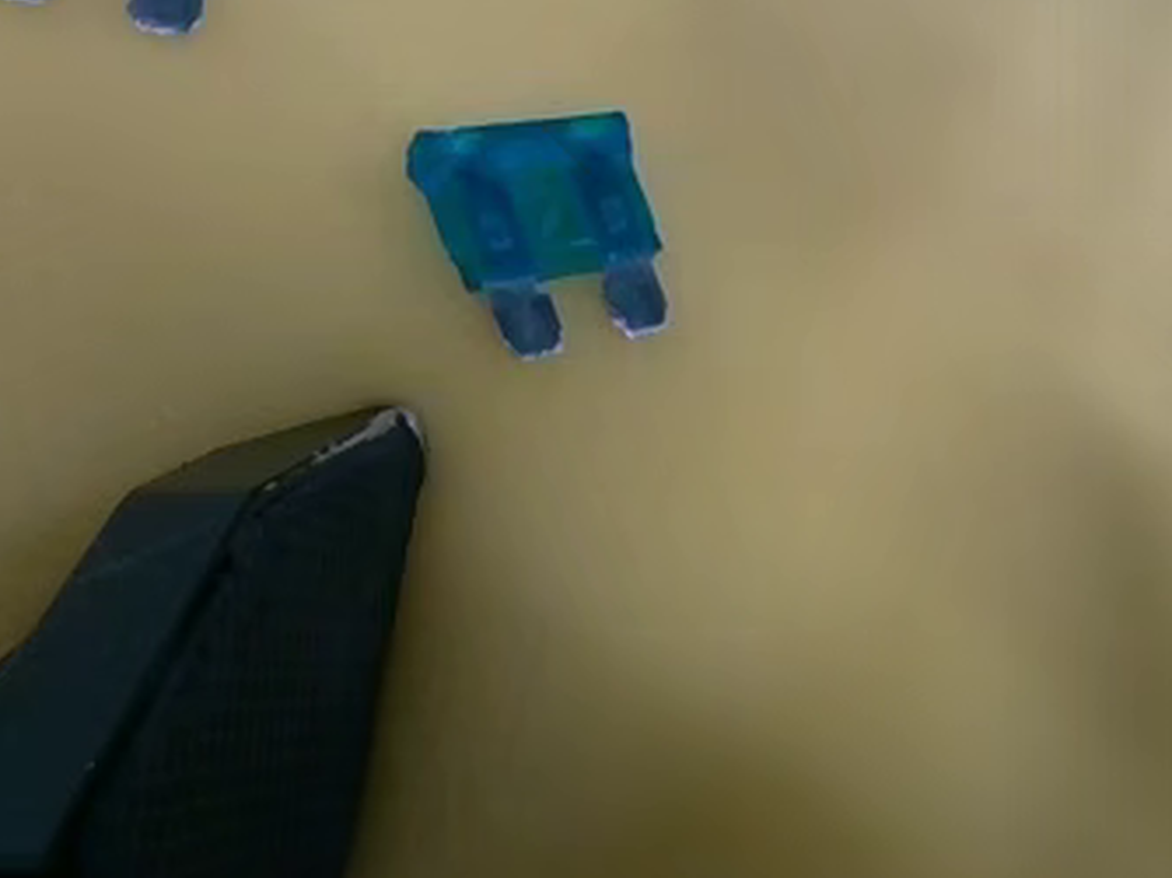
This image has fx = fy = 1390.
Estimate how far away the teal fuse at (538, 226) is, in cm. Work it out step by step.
Real size ≈ 1.7 cm
Endpoints: (516, 124), (562, 336)
Size in the image = √((562 − 516)² + (336 − 124)²) = 217 px
Depth = focal length × real size / size in the image = 1390 × 1.7 / 217 = 10.9 cm
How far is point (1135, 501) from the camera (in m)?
0.119
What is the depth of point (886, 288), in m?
0.119
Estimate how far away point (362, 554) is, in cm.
8.5
